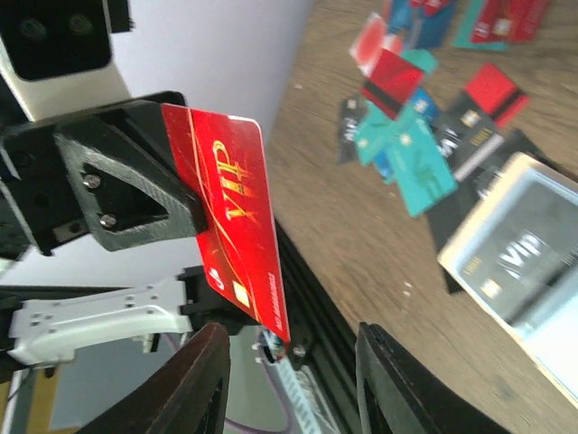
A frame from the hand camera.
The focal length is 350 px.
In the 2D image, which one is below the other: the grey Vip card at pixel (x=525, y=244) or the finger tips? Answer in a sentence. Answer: The finger tips appear below the grey Vip card at pixel (x=525, y=244) in the 2D image.
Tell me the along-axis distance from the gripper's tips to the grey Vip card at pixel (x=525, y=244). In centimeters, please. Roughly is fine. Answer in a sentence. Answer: The gripper's remaining advance to be level with the grey Vip card at pixel (x=525, y=244) is 13 cm.
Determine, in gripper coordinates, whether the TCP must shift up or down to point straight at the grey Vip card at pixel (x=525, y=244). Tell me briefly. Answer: Shift down.
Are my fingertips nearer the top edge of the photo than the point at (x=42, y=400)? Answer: Yes.
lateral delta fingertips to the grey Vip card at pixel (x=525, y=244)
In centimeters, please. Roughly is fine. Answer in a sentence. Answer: Relative to the jaws, the side-to-side position of the grey Vip card at pixel (x=525, y=244) is 15 cm right.
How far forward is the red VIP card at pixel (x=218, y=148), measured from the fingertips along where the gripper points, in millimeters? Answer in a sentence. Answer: Along the gripper's pointing direction, the red VIP card at pixel (x=218, y=148) lies ahead of the fingertips by 39 mm.
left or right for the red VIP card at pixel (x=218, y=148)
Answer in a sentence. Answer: Relative to the gripper, the red VIP card at pixel (x=218, y=148) is on the left.
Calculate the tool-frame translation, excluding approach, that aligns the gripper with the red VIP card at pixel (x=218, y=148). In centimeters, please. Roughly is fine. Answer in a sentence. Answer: It's 2 cm left and 4 cm up in the gripper's frame.
